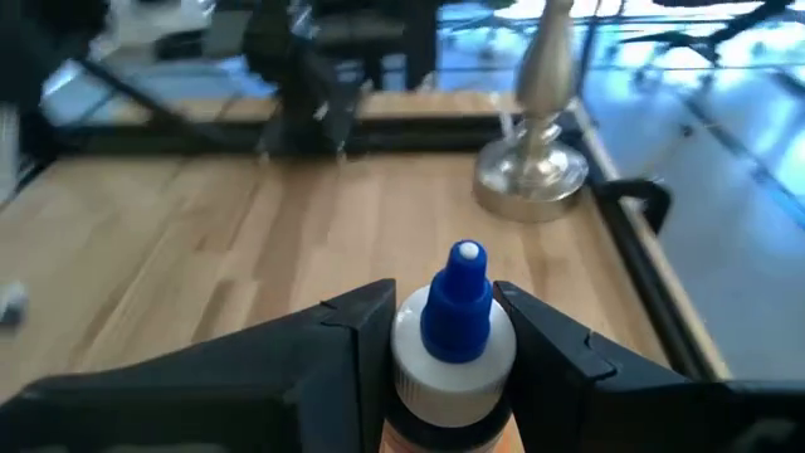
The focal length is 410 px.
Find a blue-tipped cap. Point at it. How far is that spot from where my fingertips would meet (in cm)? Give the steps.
Where the fingertips would meet: at (449, 298), depth ≈ 10.9 cm
Blue-tipped cap: at (459, 297), depth ≈ 7.5 cm
Forward = object depth - fingertip depth = 7.5 - 10.9 = -3.4 cm
Right of the fingertips ≈ -0.1 cm
Down from the fingertips ≈ -0.6 cm
Straight-line distance = sqrt(forward^2 + right^2 + down^2) = sqrt((-3.4)^2 + (-0.1)^2 + (-0.6)^2) = 3.5 cm
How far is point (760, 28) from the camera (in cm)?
243.5
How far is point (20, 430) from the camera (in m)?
0.036
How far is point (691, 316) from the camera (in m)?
0.337
